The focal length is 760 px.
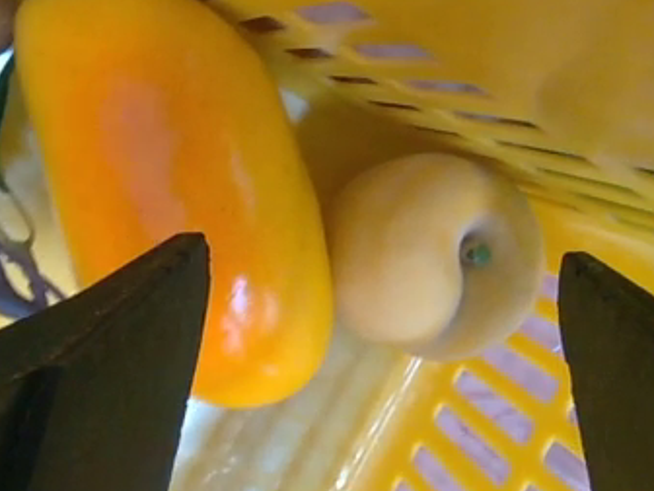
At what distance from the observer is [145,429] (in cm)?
12.2

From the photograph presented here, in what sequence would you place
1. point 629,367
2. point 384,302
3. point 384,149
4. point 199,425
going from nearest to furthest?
point 629,367, point 384,302, point 384,149, point 199,425

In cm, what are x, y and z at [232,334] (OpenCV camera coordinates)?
(-2.3, 2.1, 19.1)

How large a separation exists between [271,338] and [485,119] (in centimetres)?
7.6

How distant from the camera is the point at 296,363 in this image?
20.3cm

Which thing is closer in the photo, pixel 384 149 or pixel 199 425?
pixel 384 149

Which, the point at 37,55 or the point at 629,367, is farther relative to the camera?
the point at 37,55

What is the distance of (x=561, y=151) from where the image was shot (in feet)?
0.545

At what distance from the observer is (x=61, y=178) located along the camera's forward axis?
18.2cm

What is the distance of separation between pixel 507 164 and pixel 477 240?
2.4 cm

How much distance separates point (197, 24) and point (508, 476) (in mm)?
159

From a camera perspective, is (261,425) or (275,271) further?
(261,425)

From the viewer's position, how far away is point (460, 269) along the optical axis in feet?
0.686

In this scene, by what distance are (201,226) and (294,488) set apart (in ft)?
0.439

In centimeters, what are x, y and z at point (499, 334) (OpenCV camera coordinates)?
(5.1, 2.6, 22.3)

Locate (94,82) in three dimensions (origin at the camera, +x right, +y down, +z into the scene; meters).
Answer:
(-0.053, -0.037, 0.175)

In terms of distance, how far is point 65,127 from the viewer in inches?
7.01

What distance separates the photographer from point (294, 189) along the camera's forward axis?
197mm

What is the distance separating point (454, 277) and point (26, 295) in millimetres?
111

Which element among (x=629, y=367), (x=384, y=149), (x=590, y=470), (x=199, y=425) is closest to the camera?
(x=629, y=367)

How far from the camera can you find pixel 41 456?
0.086m

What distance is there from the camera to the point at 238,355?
0.635 ft

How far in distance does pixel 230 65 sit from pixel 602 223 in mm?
114
